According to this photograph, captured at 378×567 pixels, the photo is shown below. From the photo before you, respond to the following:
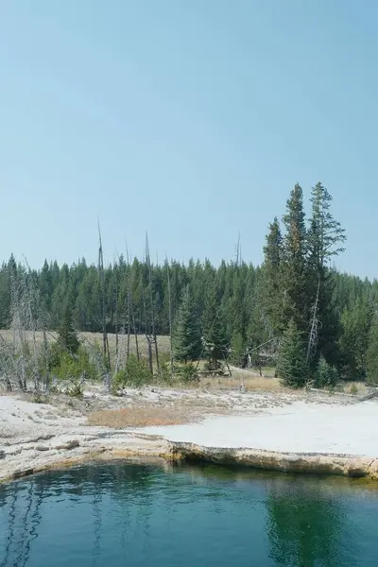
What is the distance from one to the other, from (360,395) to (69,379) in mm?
18225

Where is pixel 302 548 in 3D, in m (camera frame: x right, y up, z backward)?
(2.58, -5.99, -13.01)

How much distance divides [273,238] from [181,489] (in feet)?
125

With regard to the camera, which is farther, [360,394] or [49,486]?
[360,394]

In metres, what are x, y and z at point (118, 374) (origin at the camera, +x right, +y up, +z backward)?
(-4.23, -5.47, -34.53)

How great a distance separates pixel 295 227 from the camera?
152ft

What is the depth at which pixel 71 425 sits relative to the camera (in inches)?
933

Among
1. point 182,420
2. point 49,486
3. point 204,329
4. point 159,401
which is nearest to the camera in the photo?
point 49,486

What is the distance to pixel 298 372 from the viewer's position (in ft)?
129

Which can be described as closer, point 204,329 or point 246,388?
point 246,388

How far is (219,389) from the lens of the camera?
36469 mm

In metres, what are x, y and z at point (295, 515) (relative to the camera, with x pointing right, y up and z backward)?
(2.74, -5.98, -14.82)

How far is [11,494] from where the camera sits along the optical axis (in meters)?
16.2

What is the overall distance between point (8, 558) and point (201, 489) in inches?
254

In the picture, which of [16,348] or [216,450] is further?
[16,348]

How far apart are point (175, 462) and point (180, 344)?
34.4 m

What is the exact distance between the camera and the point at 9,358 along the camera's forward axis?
31969mm

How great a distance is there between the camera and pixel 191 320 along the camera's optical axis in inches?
2147

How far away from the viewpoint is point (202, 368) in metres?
58.0

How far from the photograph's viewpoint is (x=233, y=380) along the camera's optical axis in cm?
4291

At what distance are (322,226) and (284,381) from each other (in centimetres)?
1473

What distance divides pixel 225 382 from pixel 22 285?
52.7 feet

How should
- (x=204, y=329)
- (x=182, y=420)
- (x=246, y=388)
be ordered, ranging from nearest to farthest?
(x=182, y=420) → (x=246, y=388) → (x=204, y=329)
